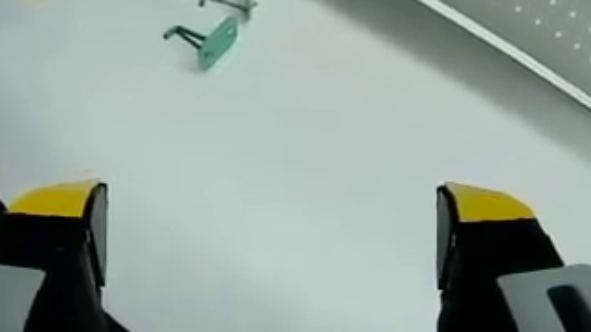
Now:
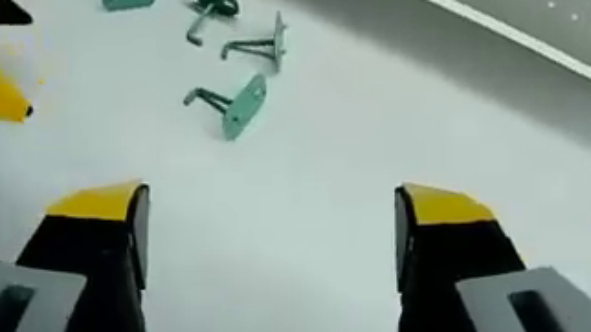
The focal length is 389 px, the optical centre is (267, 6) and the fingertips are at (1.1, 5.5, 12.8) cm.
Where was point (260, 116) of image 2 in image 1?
[231, 53]
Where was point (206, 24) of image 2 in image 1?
out of view
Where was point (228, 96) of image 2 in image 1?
[203, 33]
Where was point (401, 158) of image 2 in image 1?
[362, 120]
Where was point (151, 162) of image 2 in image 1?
[127, 91]
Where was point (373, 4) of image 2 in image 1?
out of view
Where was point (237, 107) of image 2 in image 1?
[210, 44]
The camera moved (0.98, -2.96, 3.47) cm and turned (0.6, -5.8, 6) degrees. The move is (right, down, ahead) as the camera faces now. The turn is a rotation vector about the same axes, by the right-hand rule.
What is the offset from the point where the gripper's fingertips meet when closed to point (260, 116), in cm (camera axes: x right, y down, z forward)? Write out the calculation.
In image 1: (231, 53)
Lens distortion: small
Without the rotation = (231, 53) rotated by (-0.6, 5.8, -6) degrees = (276, 58)
Parallax in y = 58 - 116 = -58 px
Pixels from centre = 58 - 6 = 52 px
Depth = (focal length * move down - pixels from centre * move ahead) / parallax = (389 * (-2.96) - 52 * 3.47) / (-58) = (-1151.44 - 180.44) / (-58) = -1331.88 / (-58) = 23.0 cm
Right of the camera ~ -0.4 cm
Down from the camera ~ 6.7 cm
From the fingertips = (right, down, depth) - fingertips = (-0.4, 6.7, 23.0) - (1.1, 5.5, 12.8) = (-1.5, 1.2, 10.2) cm
Would the fingertips close on that exact spot? no
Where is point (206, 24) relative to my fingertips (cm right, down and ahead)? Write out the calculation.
In image 1: out of view, so can't triangulate
Estimated depth ~ 29.6 cm
Right of the camera = (x - centre x) * depth / focal length = (206 - 267) * 29.6 / 389 = -4.6 cm
Down from the camera = (y - centre y) * depth / focal length = (24 - 6) * 29.6 / 389 = 1.4 cm
From the fingertips = (right, down, depth) - fingertips = (-4.6, 1.4, 29.6) - (1.1, 5.5, 12.8) = (-5.7, -4.1, 16.8) cm
Would the fingertips close on that exact spot? no
